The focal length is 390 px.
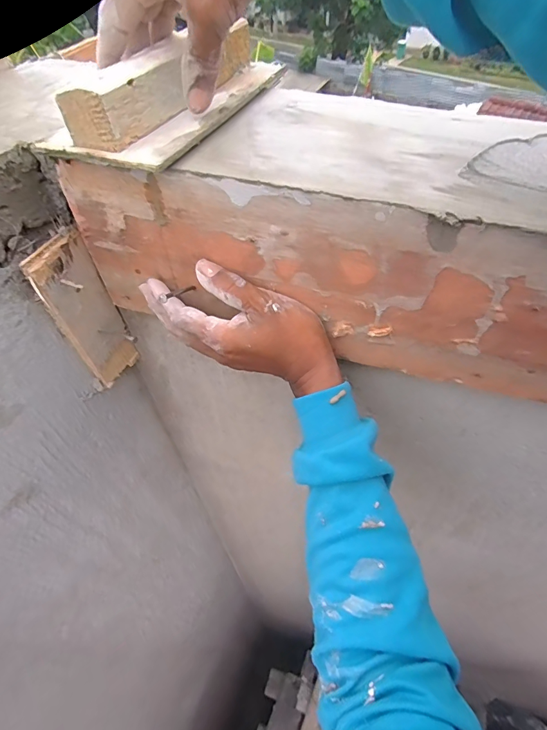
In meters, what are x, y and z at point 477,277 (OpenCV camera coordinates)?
(0.128, -0.055, 0.243)

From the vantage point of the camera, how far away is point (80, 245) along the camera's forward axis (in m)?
0.33

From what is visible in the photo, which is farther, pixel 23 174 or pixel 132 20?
pixel 23 174

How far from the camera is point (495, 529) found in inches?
22.06

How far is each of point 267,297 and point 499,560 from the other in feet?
2.11

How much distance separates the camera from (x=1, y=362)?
0.31 meters

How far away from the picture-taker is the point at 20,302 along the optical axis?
12.32 inches

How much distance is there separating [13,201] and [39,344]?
118mm

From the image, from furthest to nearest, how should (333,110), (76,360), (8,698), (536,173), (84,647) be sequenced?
(84,647)
(8,698)
(76,360)
(333,110)
(536,173)

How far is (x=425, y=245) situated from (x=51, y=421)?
37.0cm

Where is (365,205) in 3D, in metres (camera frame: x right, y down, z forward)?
(0.054, -0.094, 0.229)

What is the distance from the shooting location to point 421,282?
0.26m

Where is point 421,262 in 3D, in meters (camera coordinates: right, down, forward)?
(0.095, -0.066, 0.248)

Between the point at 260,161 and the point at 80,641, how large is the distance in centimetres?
68.6

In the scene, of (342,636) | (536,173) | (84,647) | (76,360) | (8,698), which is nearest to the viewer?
(536,173)

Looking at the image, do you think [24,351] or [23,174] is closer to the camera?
[23,174]

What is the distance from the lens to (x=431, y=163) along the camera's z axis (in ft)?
0.82

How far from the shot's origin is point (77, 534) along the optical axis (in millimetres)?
486

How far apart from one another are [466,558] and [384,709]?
0.53 m

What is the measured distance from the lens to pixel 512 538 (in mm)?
573

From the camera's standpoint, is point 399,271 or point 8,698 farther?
point 8,698

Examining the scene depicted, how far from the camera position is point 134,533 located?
624 millimetres

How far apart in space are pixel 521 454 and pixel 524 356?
0.16 m
